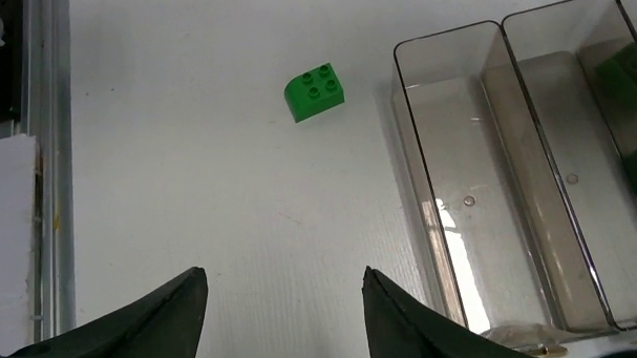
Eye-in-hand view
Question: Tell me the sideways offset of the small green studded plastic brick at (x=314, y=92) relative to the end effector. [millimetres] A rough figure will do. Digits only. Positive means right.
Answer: +16

